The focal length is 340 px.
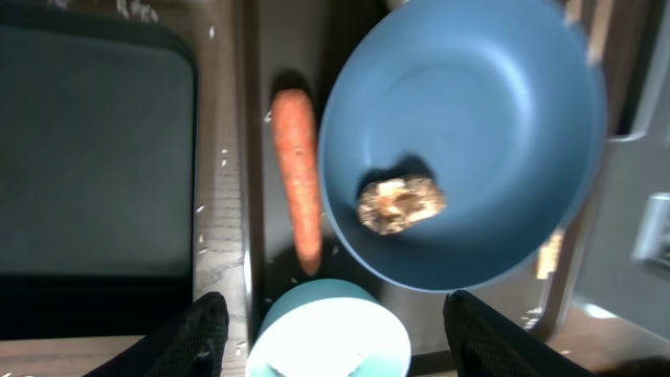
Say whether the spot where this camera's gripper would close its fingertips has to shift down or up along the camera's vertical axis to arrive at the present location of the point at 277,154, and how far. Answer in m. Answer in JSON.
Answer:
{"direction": "up", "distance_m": 0.056}

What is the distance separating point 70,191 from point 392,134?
0.719 feet

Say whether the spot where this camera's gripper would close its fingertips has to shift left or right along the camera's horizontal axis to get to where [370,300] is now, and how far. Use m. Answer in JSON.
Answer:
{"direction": "right", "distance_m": 0.024}

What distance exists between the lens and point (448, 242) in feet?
0.90

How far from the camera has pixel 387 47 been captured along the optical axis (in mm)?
212

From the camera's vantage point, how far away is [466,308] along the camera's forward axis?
8.3 cm

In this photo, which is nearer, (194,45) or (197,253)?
(194,45)

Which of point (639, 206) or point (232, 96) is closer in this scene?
point (232, 96)

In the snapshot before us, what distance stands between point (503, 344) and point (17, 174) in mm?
274

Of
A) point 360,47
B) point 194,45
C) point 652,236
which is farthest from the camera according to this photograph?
point 652,236

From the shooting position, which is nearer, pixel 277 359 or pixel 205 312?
pixel 205 312

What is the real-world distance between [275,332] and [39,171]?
0.594ft

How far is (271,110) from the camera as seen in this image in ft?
0.71

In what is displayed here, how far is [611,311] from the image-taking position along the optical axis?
28.9 cm

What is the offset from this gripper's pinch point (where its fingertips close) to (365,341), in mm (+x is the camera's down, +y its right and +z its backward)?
(92, 24, -182)

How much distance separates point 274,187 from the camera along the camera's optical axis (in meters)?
0.25

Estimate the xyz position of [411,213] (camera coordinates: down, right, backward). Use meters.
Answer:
(0.018, 0.054, -0.247)

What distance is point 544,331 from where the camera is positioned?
0.34 metres

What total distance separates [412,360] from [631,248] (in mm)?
208

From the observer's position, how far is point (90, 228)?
22.6 cm

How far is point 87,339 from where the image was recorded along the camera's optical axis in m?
0.25

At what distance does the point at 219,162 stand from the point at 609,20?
31.6cm

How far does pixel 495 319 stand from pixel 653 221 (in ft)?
0.92

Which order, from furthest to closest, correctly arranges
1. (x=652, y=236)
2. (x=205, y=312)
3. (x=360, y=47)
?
(x=652, y=236)
(x=360, y=47)
(x=205, y=312)

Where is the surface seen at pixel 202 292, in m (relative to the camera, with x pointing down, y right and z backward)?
(0.079, -0.103, -0.258)

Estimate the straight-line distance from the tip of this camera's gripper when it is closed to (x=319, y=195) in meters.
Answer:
0.14

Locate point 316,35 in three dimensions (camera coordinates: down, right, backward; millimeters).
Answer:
(-101, -14, -224)
